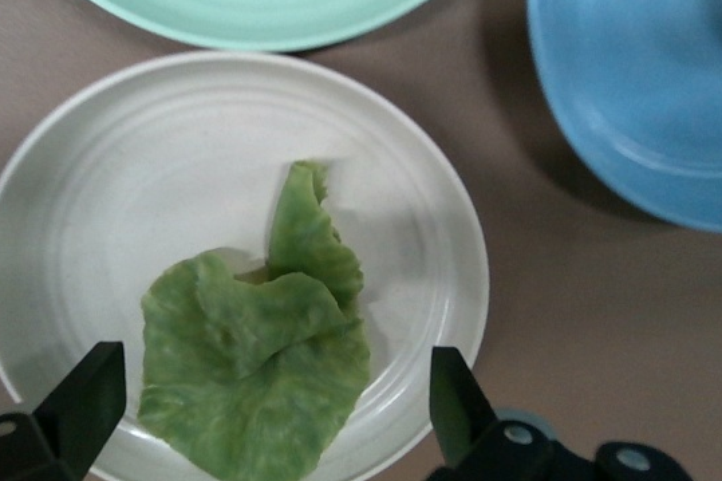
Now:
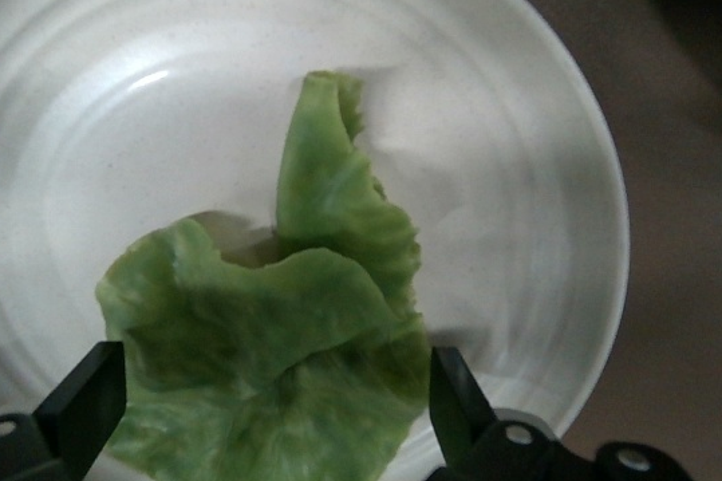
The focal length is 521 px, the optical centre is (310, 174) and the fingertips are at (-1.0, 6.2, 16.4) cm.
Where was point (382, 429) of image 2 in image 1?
[335, 404]
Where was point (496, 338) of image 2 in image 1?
[412, 335]
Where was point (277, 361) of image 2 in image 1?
[266, 350]
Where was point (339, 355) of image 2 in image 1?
[307, 347]
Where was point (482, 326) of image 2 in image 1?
[404, 327]
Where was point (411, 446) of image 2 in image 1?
[355, 418]
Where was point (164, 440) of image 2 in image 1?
[180, 411]
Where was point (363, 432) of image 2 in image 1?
[322, 406]
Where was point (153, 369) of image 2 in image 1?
[178, 357]
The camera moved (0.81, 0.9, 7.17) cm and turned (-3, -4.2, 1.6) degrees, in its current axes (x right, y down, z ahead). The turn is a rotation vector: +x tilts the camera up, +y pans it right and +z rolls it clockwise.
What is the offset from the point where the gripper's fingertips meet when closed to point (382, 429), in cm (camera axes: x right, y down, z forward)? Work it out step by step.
In image 1: (335, 404)
Lens distortion: small
Corrected for the turn = (335, 404) rotated by (3, 4.2, -1.6) degrees = (379, 372)
Parallax in y = 372 − 429 = -57 px
Pixels from centre = 372 − 174 = 198 px
Depth = (focal length × move down − pixels from centre × move ahead) / parallax = (521 × 0.9 − 198 × 7.17) / (-57) = (468.9 − 1419.66) / (-57) = -950.76 / (-57) = 16.7 cm
Right of the camera = (x − centre x) × depth / focal length = (382 − 310) × 16.7 / 521 = 2.3 cm
Down from the camera = (y − centre y) × depth / focal length = (429 − 174) × 16.7 / 521 = 8.2 cm
From the fingertips = (right, down, depth) − fingertips = (2.3, 8.2, 16.7) − (-1.0, 6.2, 16.4) = (3.3, 2.0, 0.3) cm
If I closed now, would that point be between the fingertips? no
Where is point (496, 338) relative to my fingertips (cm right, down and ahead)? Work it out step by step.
In image 1: (412, 335)
Lens distortion: small
Corrected for the turn = (412, 335) rotated by (3, 4.2, -1.6) degrees = (455, 305)
Parallax in x = 455 − 496 = -41 px
Pixels from centre = 455 − 310 = 145 px
Depth = (focal length × move right − pixels from centre × move ahead) / parallax = (521 × 0.81 − 145 × 7.17) / (-41) = (422.01 − 1039.65) / (-41) = -617.64 / (-41) = 15.1 cm
Right of the camera = (x − centre x) × depth / focal length = (496 − 310) × 15.1 / 521 = 5.4 cm
Down from the camera = (y − centre y) × depth / focal length = (338 − 174) × 15.1 / 521 = 4.8 cm
From the fingertips = (right, down, depth) − fingertips = (5.4, 4.8, 15.1) − (-1.0, 6.2, 16.4) = (6.4, -1.4, -1.3) cm
If I closed now, would that point be between the fingertips? no
